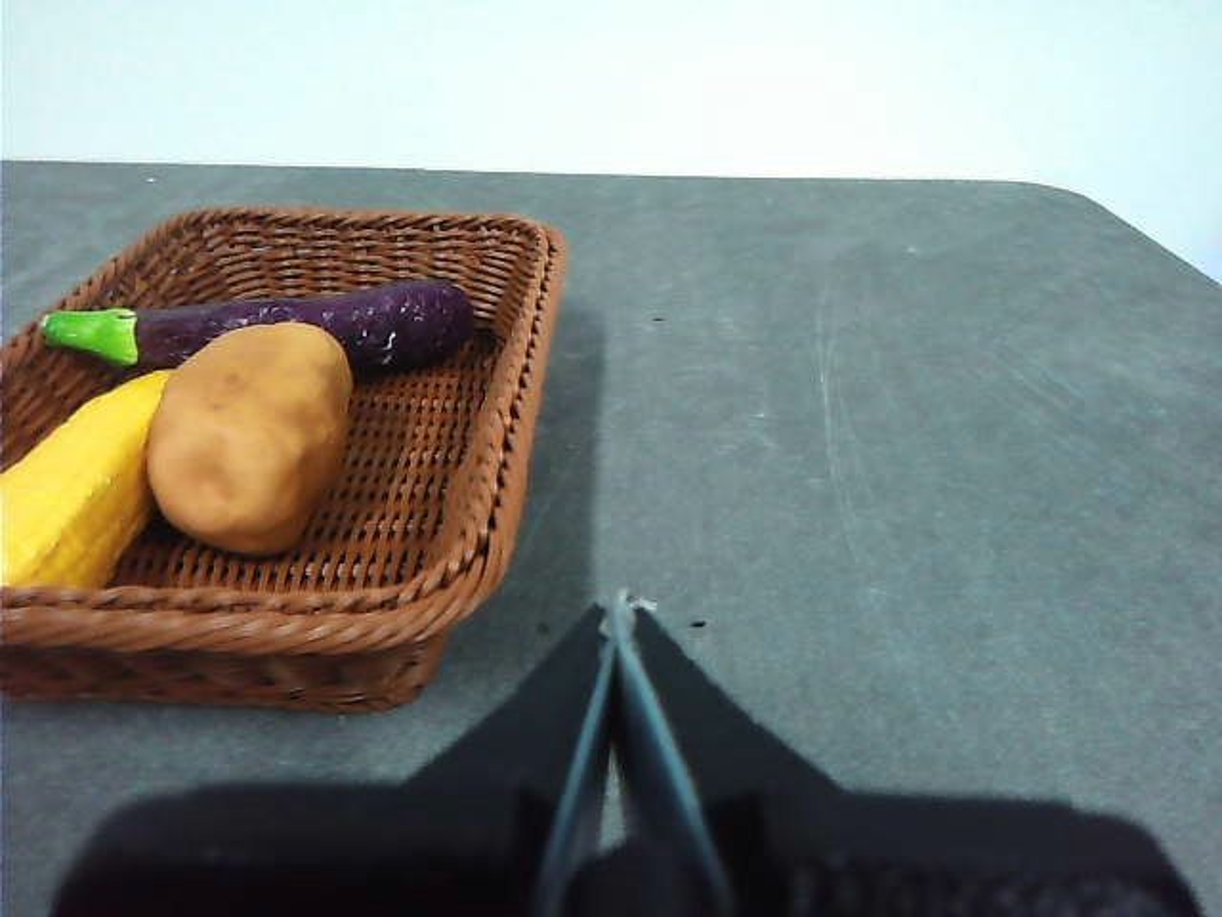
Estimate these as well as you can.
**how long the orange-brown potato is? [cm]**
8.2 cm

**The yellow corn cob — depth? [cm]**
25.4 cm

